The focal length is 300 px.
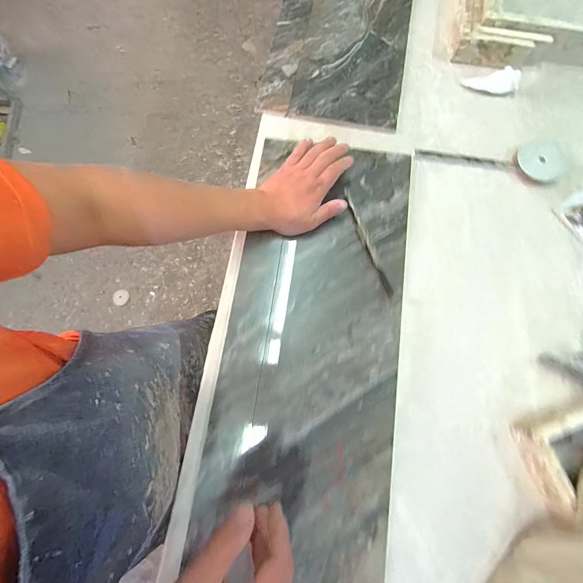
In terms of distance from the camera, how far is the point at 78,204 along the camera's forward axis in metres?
0.30

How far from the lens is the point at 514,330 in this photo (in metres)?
0.45

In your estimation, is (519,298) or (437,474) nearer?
(437,474)

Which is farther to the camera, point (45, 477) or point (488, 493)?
point (488, 493)

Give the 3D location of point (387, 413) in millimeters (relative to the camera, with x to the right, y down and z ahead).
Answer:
(134, 170, 420)

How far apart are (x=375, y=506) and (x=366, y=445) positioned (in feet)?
0.24

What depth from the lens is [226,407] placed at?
0.43 m

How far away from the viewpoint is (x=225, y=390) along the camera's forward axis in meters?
0.43

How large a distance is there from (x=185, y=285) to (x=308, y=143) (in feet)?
3.53

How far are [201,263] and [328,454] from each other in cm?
116.2

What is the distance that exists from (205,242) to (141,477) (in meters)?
1.23

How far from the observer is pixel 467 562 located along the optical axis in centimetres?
38.5

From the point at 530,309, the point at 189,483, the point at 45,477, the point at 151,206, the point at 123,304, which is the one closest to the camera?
the point at 45,477

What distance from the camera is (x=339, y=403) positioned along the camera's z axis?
0.42 m

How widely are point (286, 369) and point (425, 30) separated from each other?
0.69m

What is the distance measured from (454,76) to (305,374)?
60.8cm

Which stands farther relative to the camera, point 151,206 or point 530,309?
point 530,309

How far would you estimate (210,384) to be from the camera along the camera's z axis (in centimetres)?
43.9

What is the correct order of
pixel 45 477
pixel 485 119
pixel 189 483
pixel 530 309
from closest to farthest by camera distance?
pixel 45 477
pixel 189 483
pixel 530 309
pixel 485 119

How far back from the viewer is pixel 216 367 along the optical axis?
0.44 m

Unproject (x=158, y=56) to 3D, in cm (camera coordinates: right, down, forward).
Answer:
(-79.5, -139.9, 180.2)

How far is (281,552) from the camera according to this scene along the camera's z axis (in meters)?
0.24

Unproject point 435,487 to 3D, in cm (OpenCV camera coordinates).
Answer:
(19.7, 27.0, 41.5)
